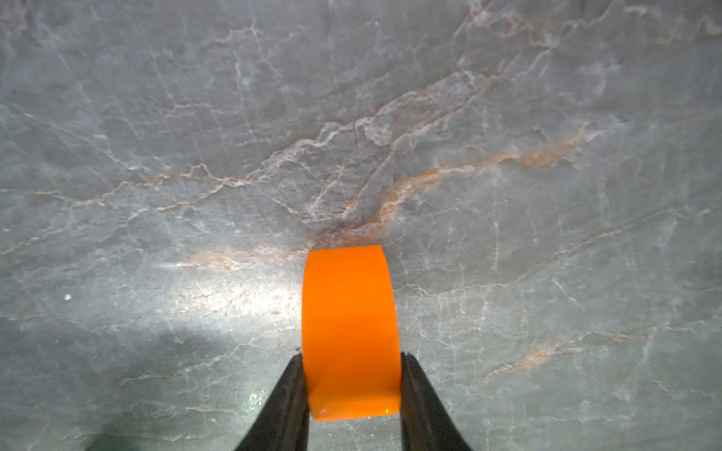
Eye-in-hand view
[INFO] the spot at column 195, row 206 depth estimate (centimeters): 9.9
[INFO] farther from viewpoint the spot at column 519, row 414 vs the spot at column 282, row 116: spot at column 519, row 414
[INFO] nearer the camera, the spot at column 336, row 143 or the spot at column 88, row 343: spot at column 336, row 143
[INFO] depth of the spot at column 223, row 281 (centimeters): 11.0
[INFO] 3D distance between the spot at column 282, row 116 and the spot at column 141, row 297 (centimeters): 9.6
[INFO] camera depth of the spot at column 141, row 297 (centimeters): 11.0
